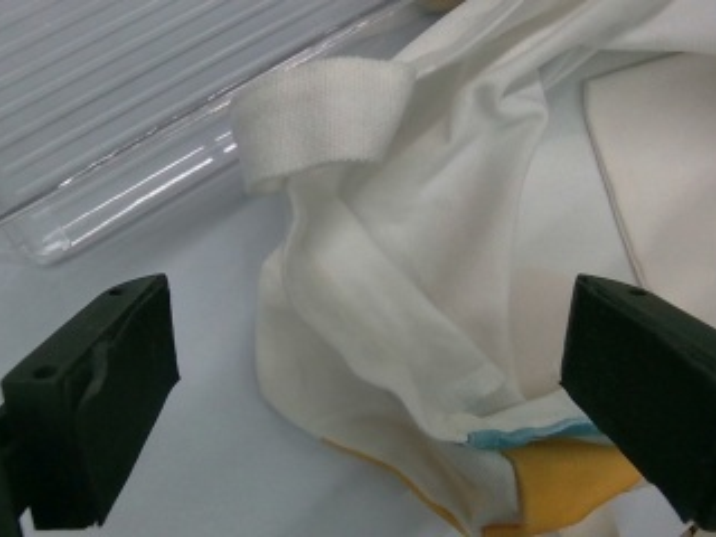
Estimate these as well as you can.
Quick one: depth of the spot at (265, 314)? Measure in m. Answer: 0.191 metres.
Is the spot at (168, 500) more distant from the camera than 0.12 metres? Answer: Yes.
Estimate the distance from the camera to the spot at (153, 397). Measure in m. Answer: 0.086 metres.
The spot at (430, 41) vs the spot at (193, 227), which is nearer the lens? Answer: The spot at (430, 41).
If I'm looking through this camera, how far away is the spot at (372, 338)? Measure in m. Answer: 0.152 metres.
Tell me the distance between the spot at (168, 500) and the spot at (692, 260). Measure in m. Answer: 0.263 metres.
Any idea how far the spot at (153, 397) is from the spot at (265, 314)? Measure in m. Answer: 0.106 metres.
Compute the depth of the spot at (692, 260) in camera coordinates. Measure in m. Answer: 0.246 metres.
